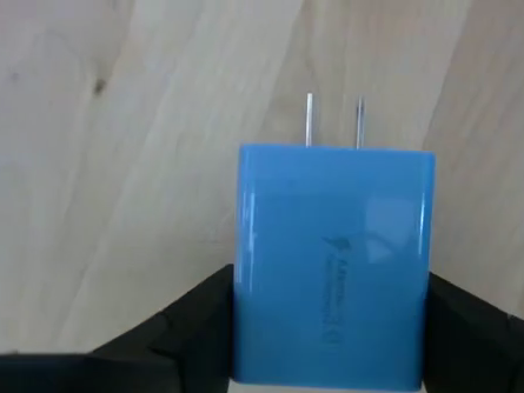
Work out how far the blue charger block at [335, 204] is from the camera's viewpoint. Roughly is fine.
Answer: 9 centimetres.
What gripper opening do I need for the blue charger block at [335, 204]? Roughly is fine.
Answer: 4 centimetres.
